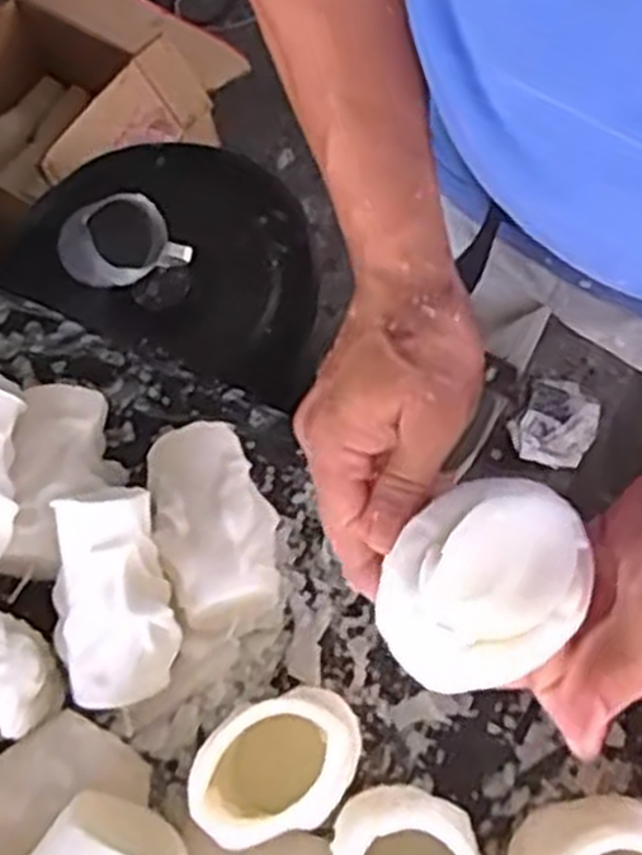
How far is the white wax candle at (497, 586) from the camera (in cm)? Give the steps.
Opposite edges: (377, 588), (593, 588)
True span ≈ 8.6 cm
Span in pixels = 593 − 377 = 216 px
Focal length ≈ 1000 px
Distance = focal length × true span / span in pixels = 1000 × 8.6 / 216 = 39.8 cm
